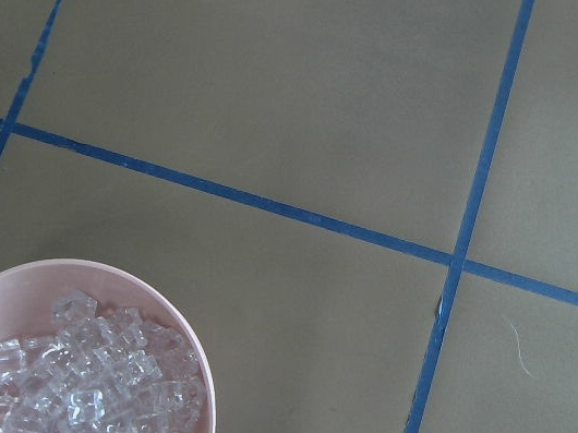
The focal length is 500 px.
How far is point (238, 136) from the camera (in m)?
0.432
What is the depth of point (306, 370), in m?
0.399
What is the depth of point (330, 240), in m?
0.415
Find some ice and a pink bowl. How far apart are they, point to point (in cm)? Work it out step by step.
Ice: at (8, 359), depth ≈ 36.2 cm
Pink bowl: at (10, 304), depth ≈ 34.9 cm
Offset in the image plane ≈ 4.3 cm
Depth offset = 36.2 - 34.9 = 1.3 cm
Total distance = sqrt(offset in the image plane^2 + depth offset^2) = sqrt(4.3^2 + 1.3^2) = 4.5 cm
